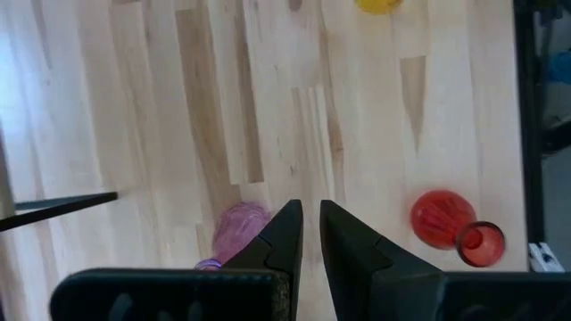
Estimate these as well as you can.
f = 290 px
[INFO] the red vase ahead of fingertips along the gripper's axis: 179 millimetres
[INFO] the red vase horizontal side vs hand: Right
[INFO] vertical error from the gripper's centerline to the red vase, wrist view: Down by 121 millimetres
